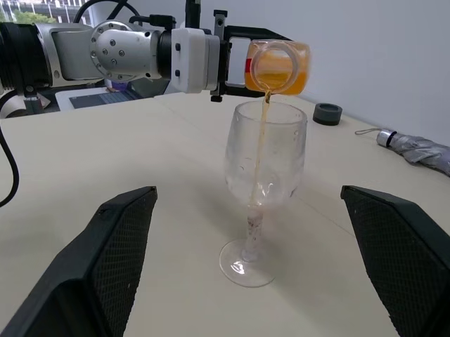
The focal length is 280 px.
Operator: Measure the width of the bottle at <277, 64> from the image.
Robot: Roughly 0.055m.
